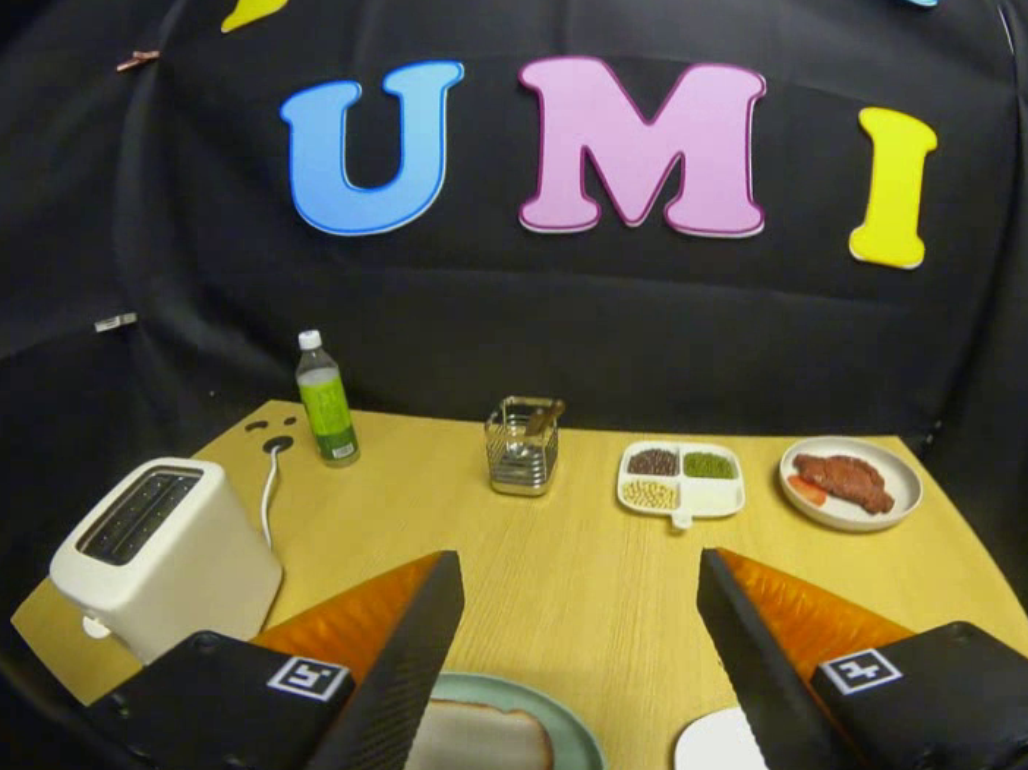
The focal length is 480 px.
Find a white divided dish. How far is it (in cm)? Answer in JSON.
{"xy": [712, 496], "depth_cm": 53.4}
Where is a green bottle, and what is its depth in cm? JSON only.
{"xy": [321, 390], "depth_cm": 57.4}
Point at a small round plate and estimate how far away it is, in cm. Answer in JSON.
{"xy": [836, 511], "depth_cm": 49.0}
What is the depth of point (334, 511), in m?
0.520
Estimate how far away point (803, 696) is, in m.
0.066
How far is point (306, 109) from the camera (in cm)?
57.9
